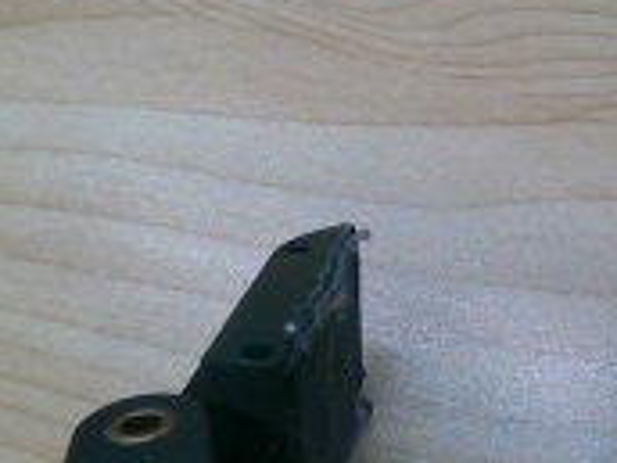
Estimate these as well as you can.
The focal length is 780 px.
Depth estimate for the spot at (295,213), please. Tell me briefly. Answer: 12.6 cm from the camera.
How far are the spot at (489,138) and the spot at (295,213) from each other? Tell me briefly. Answer: Estimated: 3.4 cm.
closer to camera: the spot at (249,19) or the spot at (148,288)? Tell me briefly. Answer: Going with the spot at (148,288).
Tell me the distance from the camera to the spot at (489,138). Tell me briefly. Answer: 12.8 cm or so.
Are the camera and the spot at (428,148) less than 18 cm apart? Answer: yep
